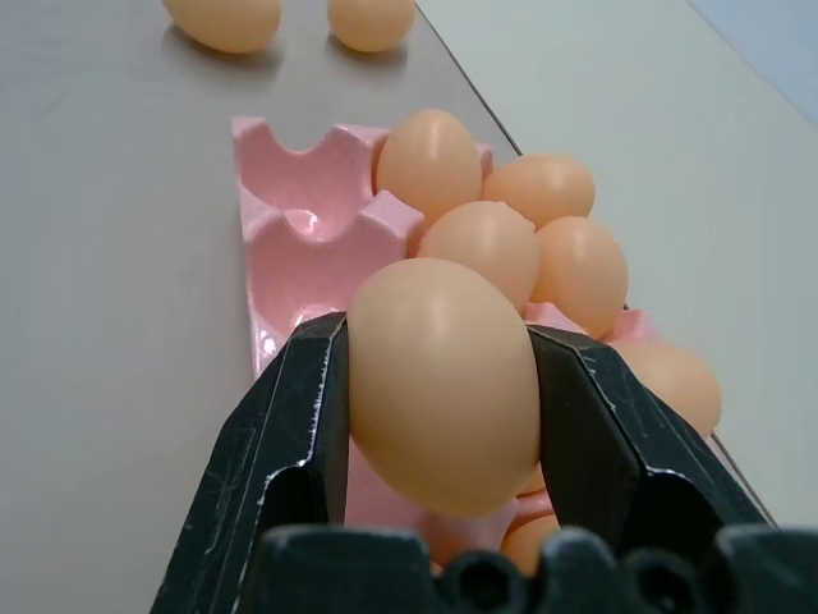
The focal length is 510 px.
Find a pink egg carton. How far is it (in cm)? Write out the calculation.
Position in the image: (299, 262)
Endpoints: (245, 246), (420, 231)
Size in the image = √((420 - 245)² + (246 - 231)²) = 176 px
Actual size ≈ 5.6 cm
Distance = focal length · actual size / size in the image = 510 · 5.6 / 176 = 16.2 cm
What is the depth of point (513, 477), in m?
0.09
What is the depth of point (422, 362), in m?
0.08
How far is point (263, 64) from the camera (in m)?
0.24
